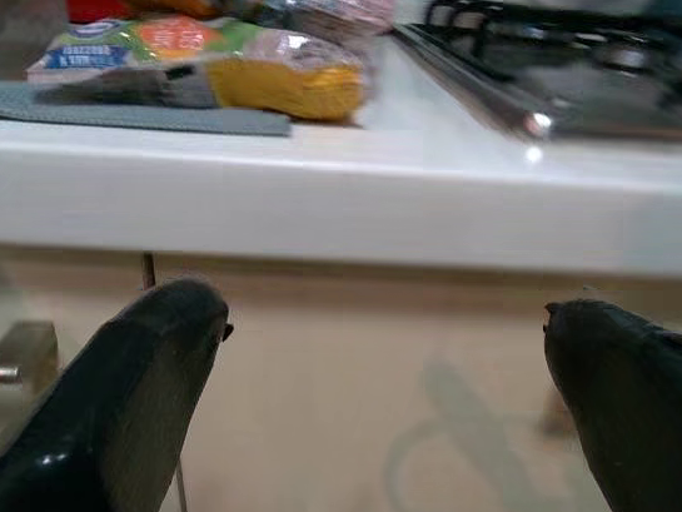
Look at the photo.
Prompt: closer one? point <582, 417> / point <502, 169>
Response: point <582, 417>

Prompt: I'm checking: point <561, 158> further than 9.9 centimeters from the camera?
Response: yes

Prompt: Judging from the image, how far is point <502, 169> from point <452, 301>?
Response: 5.7 centimeters

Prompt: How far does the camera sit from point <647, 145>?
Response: 21.3 centimeters

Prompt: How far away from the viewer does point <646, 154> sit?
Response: 20.4 centimeters

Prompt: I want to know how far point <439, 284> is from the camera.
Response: 19.9 centimeters

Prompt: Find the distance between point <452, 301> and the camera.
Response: 20.4 centimeters

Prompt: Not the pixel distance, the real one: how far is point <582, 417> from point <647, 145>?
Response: 16.6 centimeters

